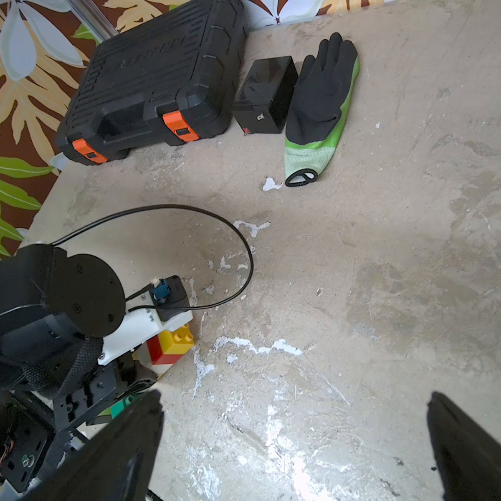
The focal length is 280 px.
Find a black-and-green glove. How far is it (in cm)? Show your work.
Pixel: (322, 94)
Edges: (299, 186), (338, 33)
Apparent span = sqrt((338 - 299)^2 + (186 - 33)^2) = 158 px
Actual span ≈ 24.1 cm
Distance from the camera = focal length * actual span / apparent span = 280 * 24.1 / 158 = 42.7 cm
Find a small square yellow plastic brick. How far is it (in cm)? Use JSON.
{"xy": [174, 341], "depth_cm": 33.1}
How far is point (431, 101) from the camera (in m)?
0.362
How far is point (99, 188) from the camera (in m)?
0.570
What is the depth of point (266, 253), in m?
0.372
